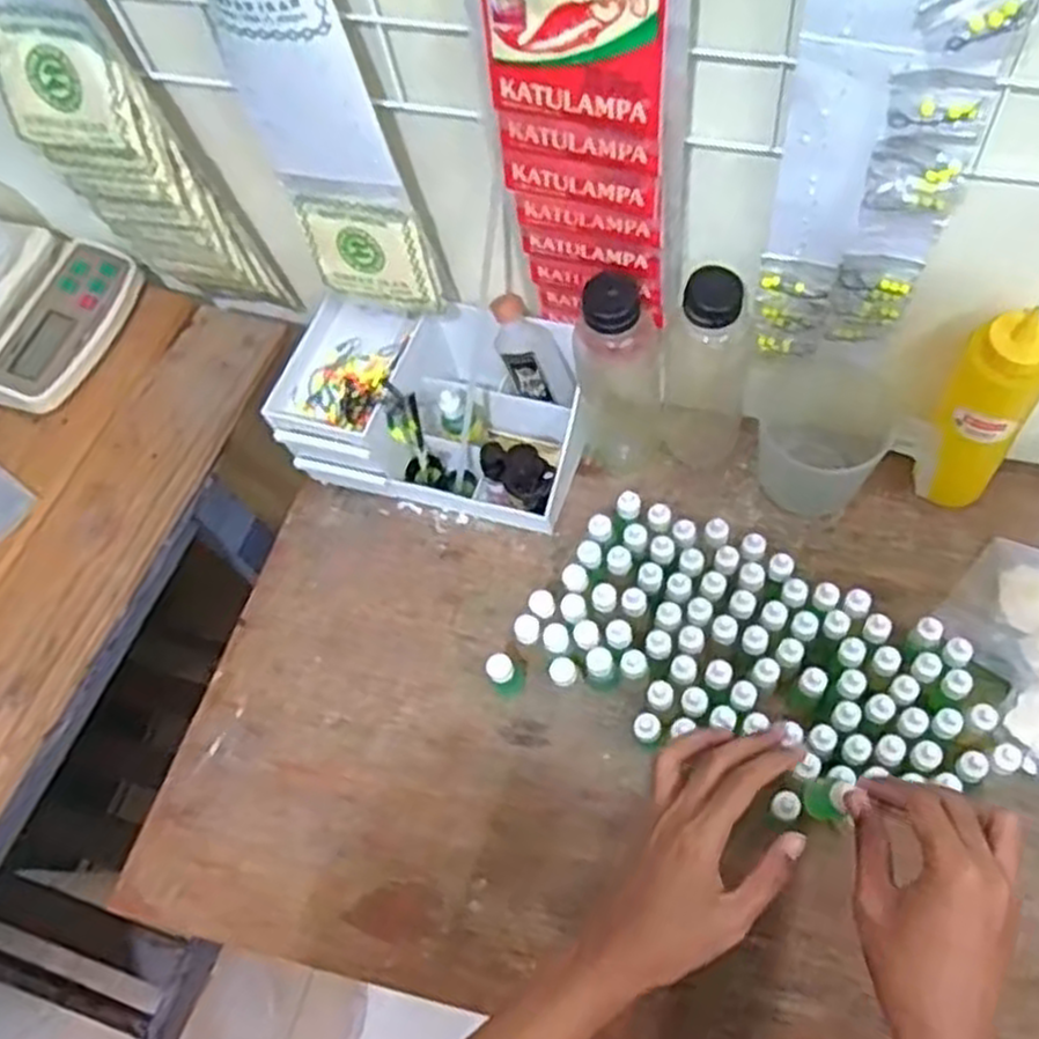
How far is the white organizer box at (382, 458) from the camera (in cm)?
72.3
